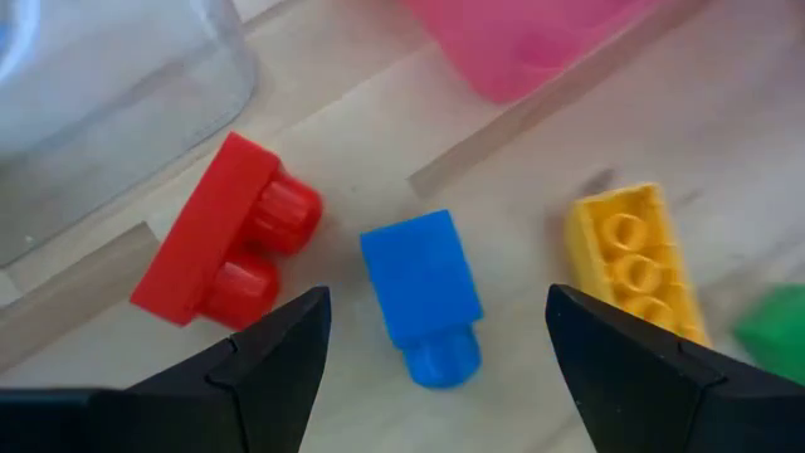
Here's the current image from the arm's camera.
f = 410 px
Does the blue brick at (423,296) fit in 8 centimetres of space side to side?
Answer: yes
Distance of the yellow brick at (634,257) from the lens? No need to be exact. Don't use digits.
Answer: fifteen centimetres
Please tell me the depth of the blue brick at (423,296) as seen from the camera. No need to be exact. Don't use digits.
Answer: thirteen centimetres
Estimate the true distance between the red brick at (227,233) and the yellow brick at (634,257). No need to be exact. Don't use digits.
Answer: fourteen centimetres
